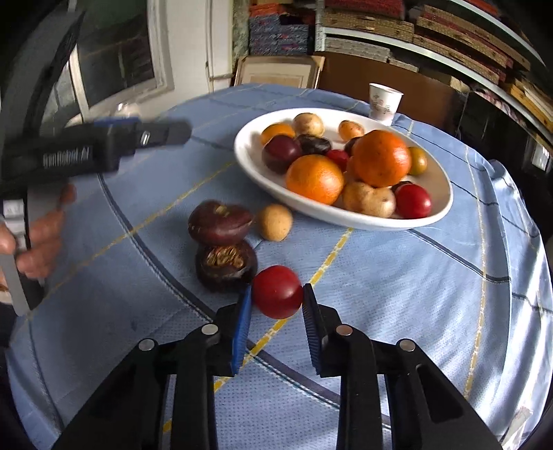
Input: Towing the paper cup and the small tan fruit at (275, 219) away from the lens together, is the paper cup the trailing one?
Output: No.
Input: Which would survive longer if the image were gradually cropped from the left: the small tan fruit at (275, 219) or the paper cup?
Output: The paper cup.
Input: A person faces the camera. To push the small tan fruit at (275, 219) toward the paper cup, which way should they slide it, their left or right?
Output: Left.
